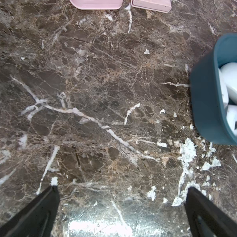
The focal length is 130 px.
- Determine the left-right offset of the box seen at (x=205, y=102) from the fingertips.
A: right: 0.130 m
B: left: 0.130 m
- A: right: 0.130 m
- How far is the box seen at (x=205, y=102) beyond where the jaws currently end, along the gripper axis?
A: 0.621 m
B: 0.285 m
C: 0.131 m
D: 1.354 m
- C: 0.131 m
